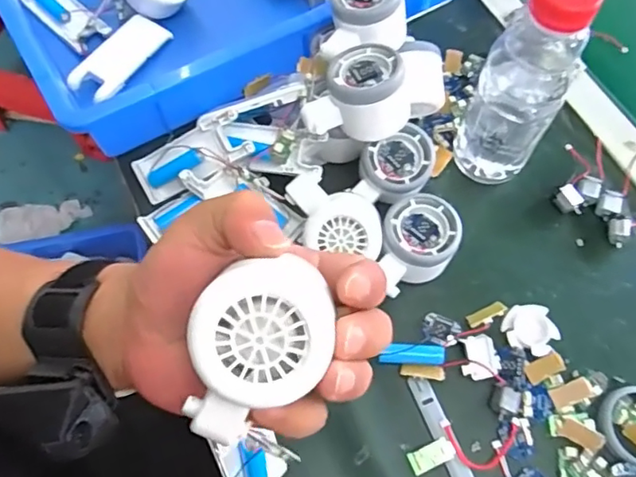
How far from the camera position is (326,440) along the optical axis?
15.68 inches

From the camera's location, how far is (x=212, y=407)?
0.770 feet

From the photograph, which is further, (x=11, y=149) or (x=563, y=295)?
(x=11, y=149)

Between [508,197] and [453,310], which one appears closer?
[453,310]

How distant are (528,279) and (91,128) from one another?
0.373 m

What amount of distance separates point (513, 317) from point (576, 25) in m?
0.217

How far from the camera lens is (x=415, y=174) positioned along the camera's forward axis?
0.433 m

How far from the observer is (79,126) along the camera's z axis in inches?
16.61

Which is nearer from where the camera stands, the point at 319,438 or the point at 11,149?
the point at 319,438

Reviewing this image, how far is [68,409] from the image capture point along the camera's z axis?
0.258 metres

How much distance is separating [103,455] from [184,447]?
6.2 cm

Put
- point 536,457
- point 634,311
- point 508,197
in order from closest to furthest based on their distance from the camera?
point 536,457, point 634,311, point 508,197

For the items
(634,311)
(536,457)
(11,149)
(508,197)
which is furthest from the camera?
(11,149)

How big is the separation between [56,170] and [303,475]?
1205 millimetres

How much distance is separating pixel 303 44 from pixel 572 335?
332 millimetres

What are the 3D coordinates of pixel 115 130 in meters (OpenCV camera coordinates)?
(-0.165, -0.088, 0.451)

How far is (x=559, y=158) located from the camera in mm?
483

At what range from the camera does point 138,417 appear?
475 mm

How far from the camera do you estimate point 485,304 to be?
17.30 inches

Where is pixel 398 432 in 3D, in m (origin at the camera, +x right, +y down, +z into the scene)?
(0.059, 0.141, 0.399)

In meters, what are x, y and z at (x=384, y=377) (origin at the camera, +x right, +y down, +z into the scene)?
(0.051, 0.105, 0.413)

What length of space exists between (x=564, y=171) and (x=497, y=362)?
0.619ft

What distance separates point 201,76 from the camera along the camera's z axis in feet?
1.459
